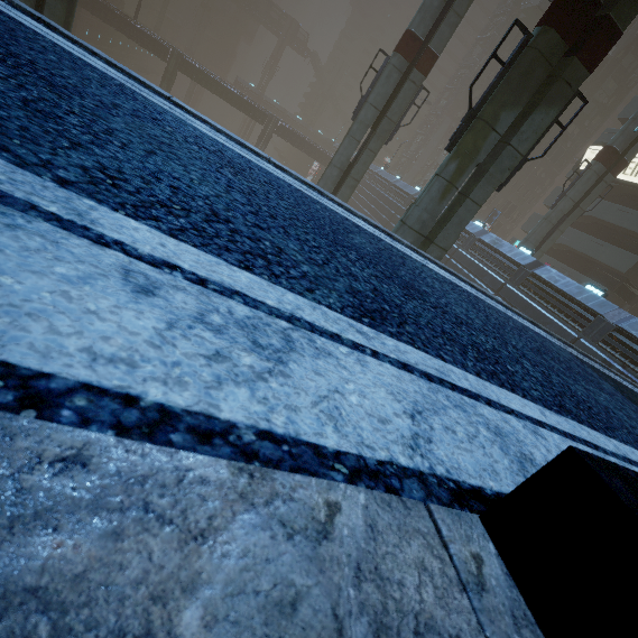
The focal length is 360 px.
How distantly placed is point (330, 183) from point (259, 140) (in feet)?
115

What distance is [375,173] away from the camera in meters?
47.4

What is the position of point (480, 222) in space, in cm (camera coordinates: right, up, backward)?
(1338, 803, -3014)

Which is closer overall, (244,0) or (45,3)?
(45,3)

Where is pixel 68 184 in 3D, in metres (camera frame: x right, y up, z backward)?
(-0.78, 0.42, -1.10)

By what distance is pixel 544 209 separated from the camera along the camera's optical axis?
79.2 m

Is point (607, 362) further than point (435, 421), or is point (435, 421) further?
point (607, 362)

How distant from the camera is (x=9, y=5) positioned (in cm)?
327

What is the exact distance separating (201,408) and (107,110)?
7.17ft

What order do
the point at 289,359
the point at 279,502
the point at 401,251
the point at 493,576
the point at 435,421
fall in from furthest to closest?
1. the point at 401,251
2. the point at 435,421
3. the point at 289,359
4. the point at 493,576
5. the point at 279,502

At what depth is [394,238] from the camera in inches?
211

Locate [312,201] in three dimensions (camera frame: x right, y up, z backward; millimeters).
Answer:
(-73, 1214, -3698)

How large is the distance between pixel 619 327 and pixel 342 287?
21201mm

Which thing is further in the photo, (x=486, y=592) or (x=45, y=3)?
(x=45, y=3)

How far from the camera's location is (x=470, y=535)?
794 millimetres

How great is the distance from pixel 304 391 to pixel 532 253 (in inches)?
1120

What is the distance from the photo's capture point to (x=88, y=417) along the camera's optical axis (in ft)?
1.87

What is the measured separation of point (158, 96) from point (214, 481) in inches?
177

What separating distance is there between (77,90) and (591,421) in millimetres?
3974

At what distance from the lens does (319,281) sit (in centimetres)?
170

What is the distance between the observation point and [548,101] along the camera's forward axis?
1074 centimetres

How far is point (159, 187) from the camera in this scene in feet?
5.01

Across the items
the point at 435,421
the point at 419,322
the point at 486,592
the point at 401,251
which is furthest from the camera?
the point at 401,251
